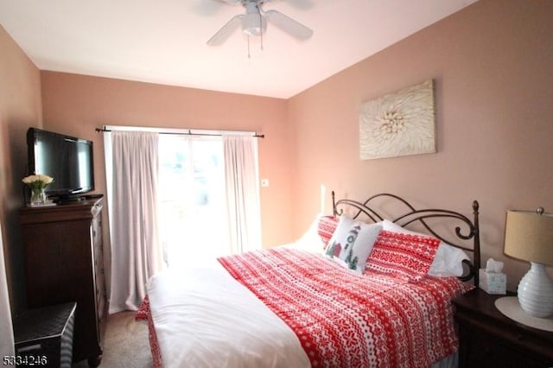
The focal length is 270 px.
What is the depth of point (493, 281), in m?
1.74
